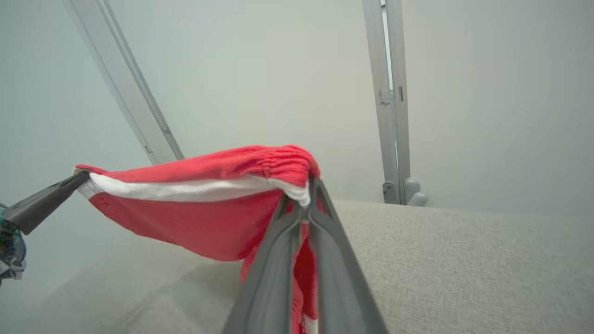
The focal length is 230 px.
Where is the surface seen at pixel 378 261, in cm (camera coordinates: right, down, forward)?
(10.2, 11.9, 28.3)

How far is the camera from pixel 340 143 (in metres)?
0.643

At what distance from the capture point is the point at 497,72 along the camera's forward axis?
1.369 feet

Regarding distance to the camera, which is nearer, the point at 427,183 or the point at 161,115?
the point at 427,183

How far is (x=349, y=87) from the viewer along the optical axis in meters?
0.561

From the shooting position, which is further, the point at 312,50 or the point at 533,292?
the point at 312,50

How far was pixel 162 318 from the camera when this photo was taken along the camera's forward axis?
0.296 metres

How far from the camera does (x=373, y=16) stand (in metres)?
0.470

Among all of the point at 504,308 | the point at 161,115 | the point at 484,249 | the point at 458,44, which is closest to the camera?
the point at 504,308

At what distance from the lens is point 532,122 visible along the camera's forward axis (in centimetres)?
42.5

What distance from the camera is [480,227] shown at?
0.293 m

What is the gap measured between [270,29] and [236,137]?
1.245 feet

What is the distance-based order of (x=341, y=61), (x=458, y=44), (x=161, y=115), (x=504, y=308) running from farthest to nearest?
(x=161, y=115) → (x=341, y=61) → (x=458, y=44) → (x=504, y=308)

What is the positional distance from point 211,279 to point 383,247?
256 millimetres

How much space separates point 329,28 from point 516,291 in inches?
21.85

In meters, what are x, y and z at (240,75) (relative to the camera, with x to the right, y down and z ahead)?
(-0.171, -0.279, 0.690)

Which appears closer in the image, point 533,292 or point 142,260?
point 533,292

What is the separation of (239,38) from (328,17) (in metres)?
0.266

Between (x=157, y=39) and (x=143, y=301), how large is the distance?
0.827 m

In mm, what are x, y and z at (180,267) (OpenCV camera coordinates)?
(-199, 174, 384)

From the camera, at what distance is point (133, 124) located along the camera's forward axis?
36.17 inches

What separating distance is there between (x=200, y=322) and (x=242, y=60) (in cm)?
63.8

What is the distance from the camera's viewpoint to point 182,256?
41.2 centimetres
